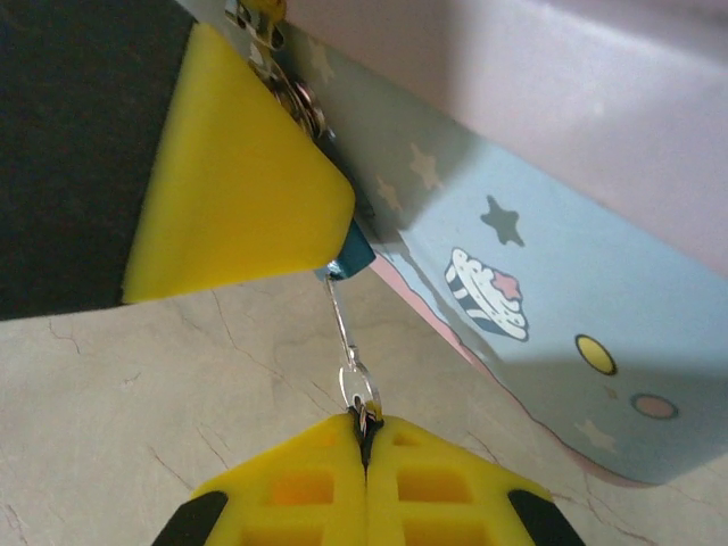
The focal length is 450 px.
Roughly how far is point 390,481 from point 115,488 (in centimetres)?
14.8

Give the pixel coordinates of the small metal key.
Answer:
(346, 337)

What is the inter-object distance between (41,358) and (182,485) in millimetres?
110

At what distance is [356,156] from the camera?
0.250 feet

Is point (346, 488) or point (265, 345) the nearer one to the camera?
point (346, 488)

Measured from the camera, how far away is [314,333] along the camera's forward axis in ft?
0.517

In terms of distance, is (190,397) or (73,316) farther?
(73,316)

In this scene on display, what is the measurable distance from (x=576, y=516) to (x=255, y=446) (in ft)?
0.321

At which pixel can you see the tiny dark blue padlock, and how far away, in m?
[362, 246], 0.085 m

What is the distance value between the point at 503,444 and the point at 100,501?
150 millimetres

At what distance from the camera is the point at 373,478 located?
67 mm

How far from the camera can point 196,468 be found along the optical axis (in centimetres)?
15.6

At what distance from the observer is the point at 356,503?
61 mm

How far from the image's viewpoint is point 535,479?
0.116 metres

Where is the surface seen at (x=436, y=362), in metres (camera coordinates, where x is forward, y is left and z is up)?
(0.137, -0.024, -0.027)

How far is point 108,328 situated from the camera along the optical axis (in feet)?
0.658

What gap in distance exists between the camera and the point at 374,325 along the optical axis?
0.149m

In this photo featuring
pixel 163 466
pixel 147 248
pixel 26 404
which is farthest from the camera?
pixel 26 404

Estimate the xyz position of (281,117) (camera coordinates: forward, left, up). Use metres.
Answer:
(0.060, 0.010, 0.021)
